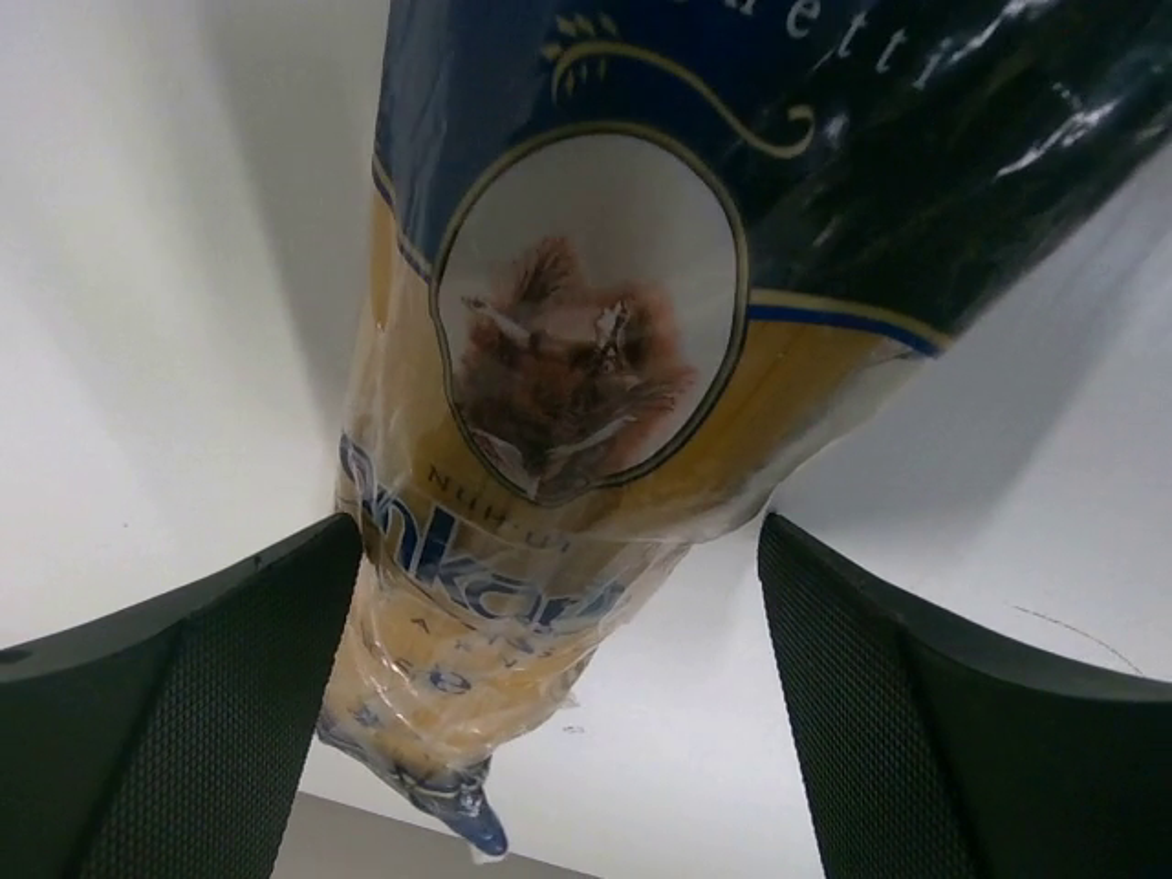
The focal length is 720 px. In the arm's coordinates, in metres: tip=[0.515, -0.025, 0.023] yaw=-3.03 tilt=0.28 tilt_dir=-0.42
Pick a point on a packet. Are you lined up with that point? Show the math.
Packet: pixel (682, 229)
Where the gripper would land: (556, 526)
Offset right in the picture ≈ 0.022 m
Offset up in the picture ≈ 0.078 m
Picture right, in the arm's axes = (cos(yaw), sin(yaw)) = (cos(-3.03), sin(-3.03)) = (-0.994, -0.111)
Picture up, in the arm's axes = (-sin(yaw), cos(yaw)) = (0.111, -0.994)
Move = offset right × picture right + offset up × picture up = 0.022 × (-0.994, -0.111) + 0.078 × (0.111, -0.994) = (-0.013, -0.080) m
Goal = tip + move = (0.515, -0.025) + (-0.013, -0.080) = (0.502, -0.105) m
Distance to move = √((-0.013)² + (-0.080)²) = 0.081 m
Lined up (within 0.02 m)? 0.081 ≥ 0.02, so no
